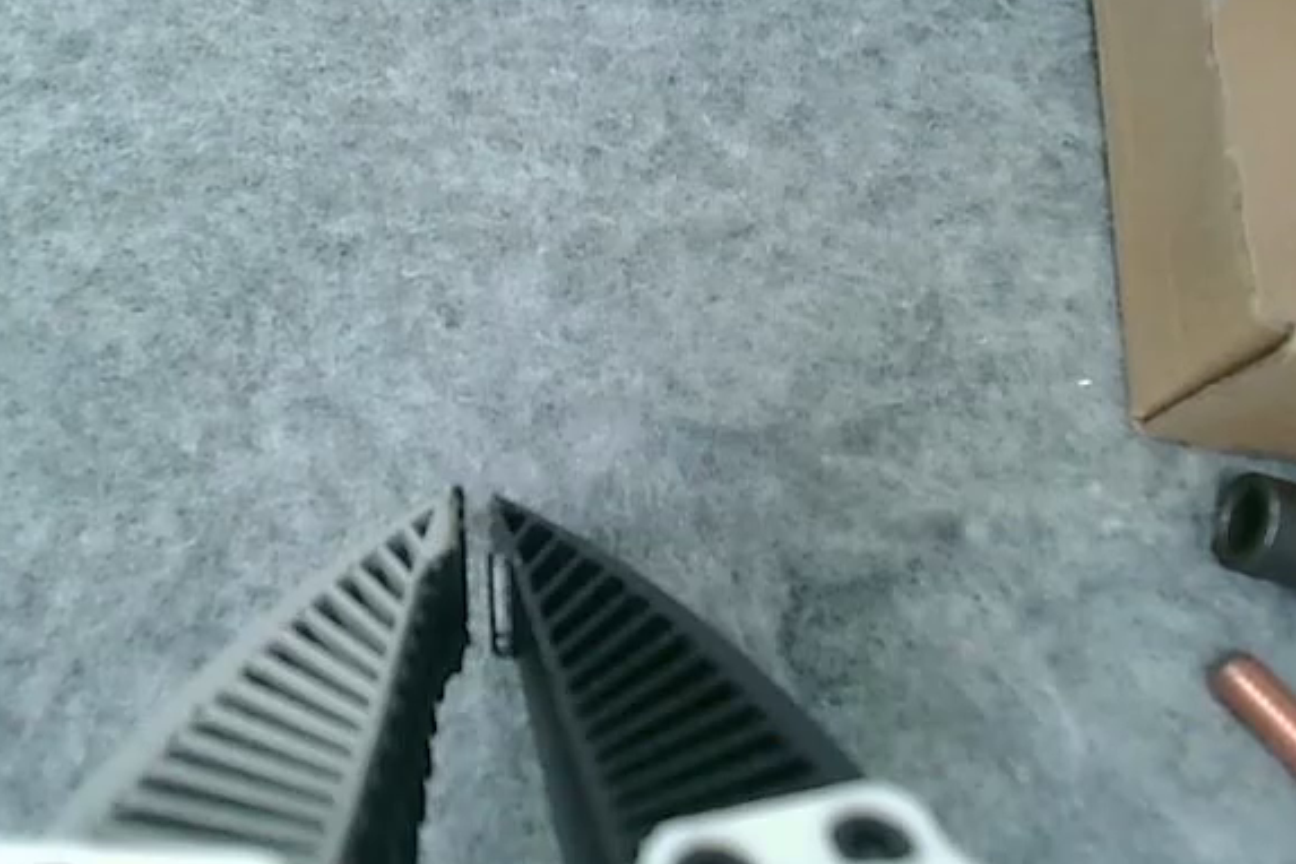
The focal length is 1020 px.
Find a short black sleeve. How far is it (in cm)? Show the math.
Position in the image: (1265, 525)
Edge pixels: (1260, 473), (1260, 577)
Size in pixels = 577 − 473 = 104 px
Real size ≈ 1.8 cm
Depth = focal length × real size ÷ size in pixels = 1020 × 1.8 ÷ 104 = 17.7 cm
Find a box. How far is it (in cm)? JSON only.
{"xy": [1197, 141], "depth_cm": 18.4}
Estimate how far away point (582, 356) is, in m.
0.19
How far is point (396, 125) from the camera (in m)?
0.21
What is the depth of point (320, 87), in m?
0.21
